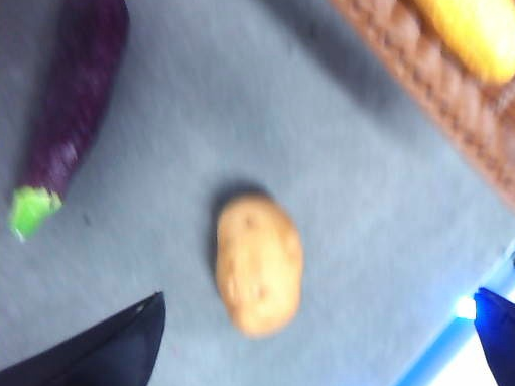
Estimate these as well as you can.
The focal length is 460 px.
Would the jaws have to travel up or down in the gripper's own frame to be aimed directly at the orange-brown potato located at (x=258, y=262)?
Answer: Down.
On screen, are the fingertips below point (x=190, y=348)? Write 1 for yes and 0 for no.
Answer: 0.
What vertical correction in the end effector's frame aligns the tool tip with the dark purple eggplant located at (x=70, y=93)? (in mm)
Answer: 42 mm up.
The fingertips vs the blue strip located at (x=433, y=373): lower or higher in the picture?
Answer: Higher.
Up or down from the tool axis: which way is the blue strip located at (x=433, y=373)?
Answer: Down.
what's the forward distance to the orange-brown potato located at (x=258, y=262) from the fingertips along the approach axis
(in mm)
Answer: Approximately 146 mm.
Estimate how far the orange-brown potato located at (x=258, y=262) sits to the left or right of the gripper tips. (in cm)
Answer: 4.0 cm to the left.
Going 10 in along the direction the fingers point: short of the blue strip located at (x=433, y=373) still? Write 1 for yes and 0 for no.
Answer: 0
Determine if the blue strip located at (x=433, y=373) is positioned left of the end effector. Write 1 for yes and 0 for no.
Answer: 0
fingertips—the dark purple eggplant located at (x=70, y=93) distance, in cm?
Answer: Approximately 24.0 cm.
